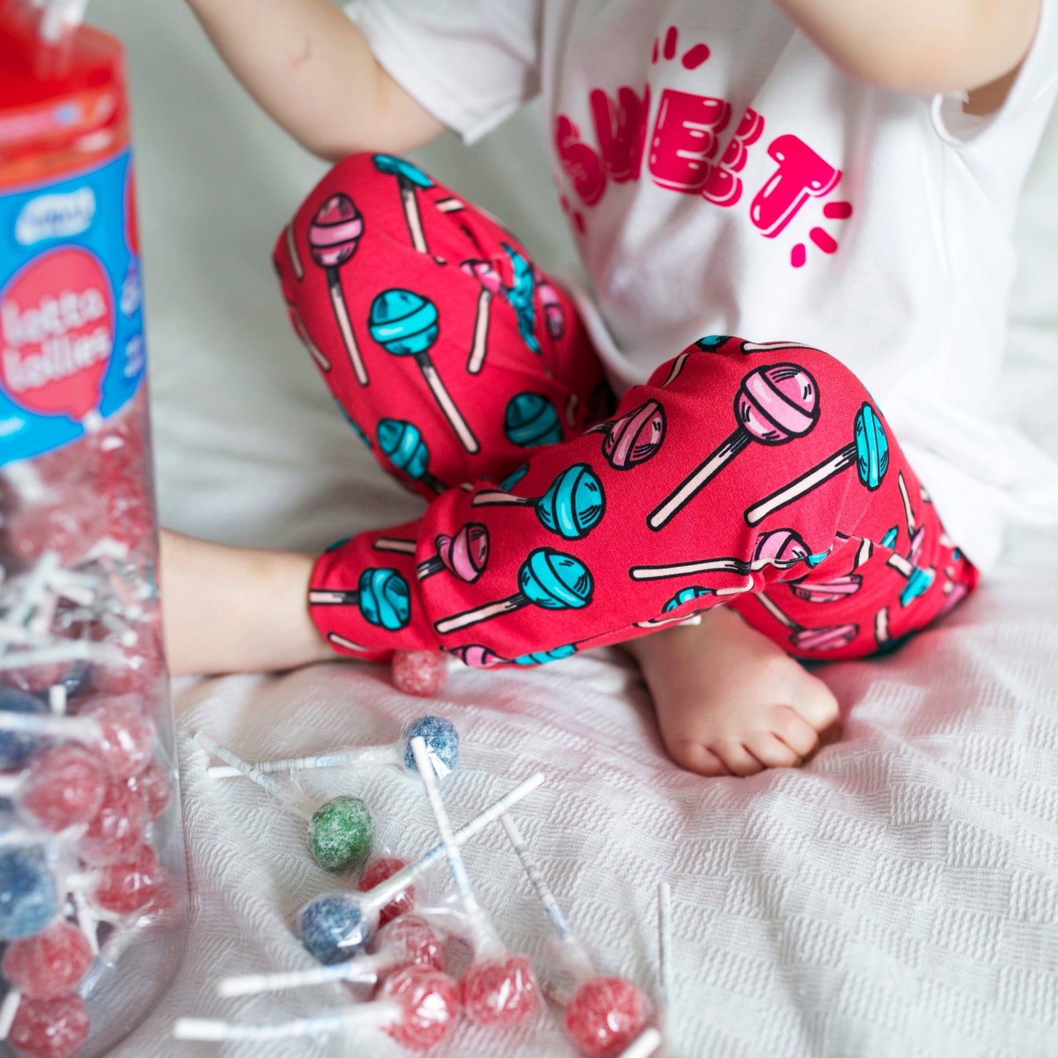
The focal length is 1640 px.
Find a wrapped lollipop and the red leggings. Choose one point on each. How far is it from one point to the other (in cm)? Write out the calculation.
Wrapped lollipop: at (492, 963), depth: about 49.8 cm
Red leggings: at (577, 461), depth: about 58.6 cm
Offset in the image plane: about 15.8 cm
Depth offset = 58.6 - 49.8 = 8.8 cm
Total distance = sqrt(offset in the image plane^2 + depth offset^2) = sqrt(15.8^2 + 8.8^2) = 18.1 cm
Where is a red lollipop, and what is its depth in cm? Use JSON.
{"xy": [64, 787], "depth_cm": 47.4}
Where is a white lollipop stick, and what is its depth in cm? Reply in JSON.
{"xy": [289, 1029], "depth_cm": 47.5}
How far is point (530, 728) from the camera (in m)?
0.602
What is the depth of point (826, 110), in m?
0.632
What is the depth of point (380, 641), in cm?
64.1
